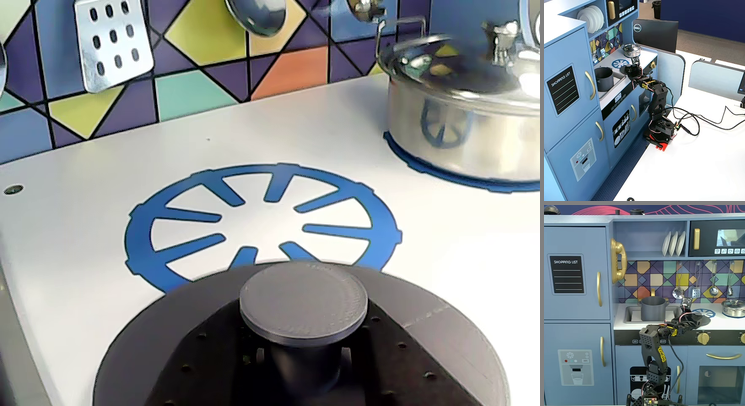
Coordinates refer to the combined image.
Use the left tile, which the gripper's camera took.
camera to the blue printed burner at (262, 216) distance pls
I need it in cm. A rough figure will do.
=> around 22 cm
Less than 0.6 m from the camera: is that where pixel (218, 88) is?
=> yes
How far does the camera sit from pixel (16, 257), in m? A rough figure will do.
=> around 0.19 m
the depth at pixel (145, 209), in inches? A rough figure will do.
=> around 9 in
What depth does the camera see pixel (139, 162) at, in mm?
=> around 261 mm
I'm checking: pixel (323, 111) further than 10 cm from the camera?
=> yes
